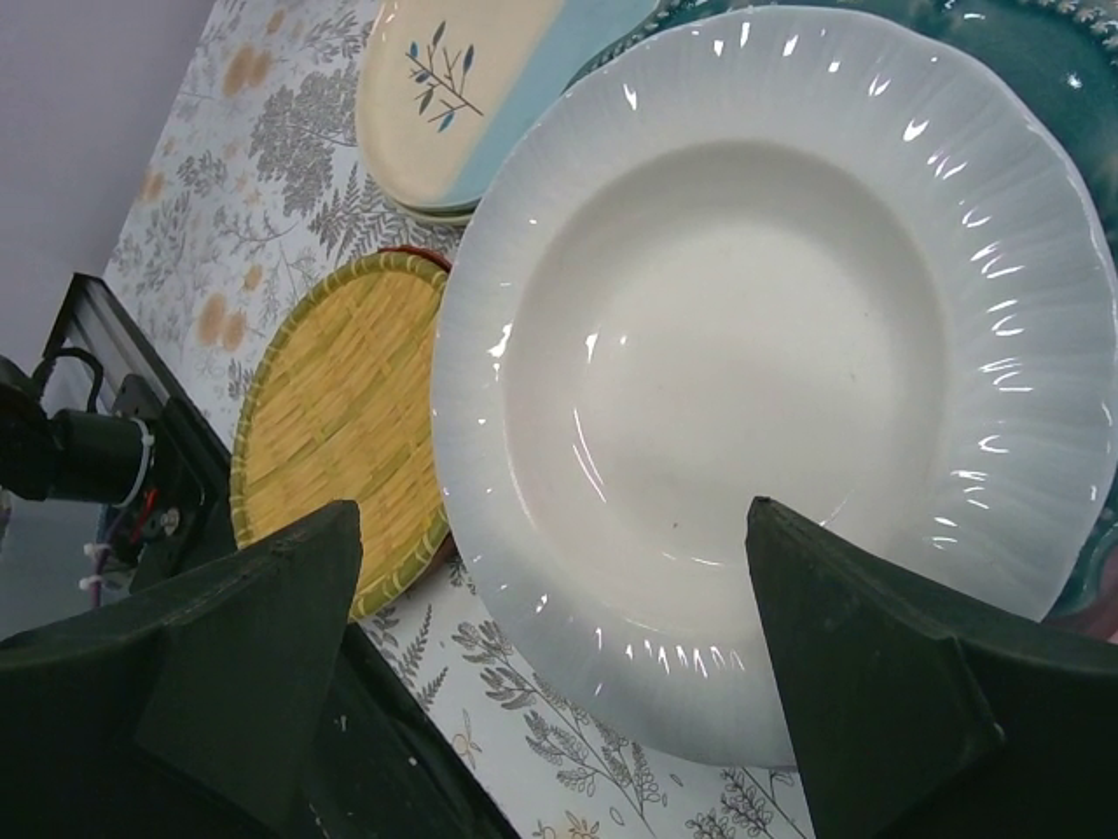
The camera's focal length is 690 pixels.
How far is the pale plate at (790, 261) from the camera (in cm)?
17.1
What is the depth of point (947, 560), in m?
0.136
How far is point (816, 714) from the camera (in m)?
0.109
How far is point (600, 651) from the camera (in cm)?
18.8
